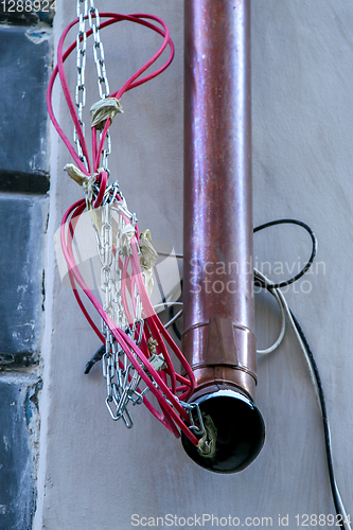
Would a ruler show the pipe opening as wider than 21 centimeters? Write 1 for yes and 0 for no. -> 0
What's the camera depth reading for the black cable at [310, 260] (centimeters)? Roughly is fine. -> About 112 centimeters.
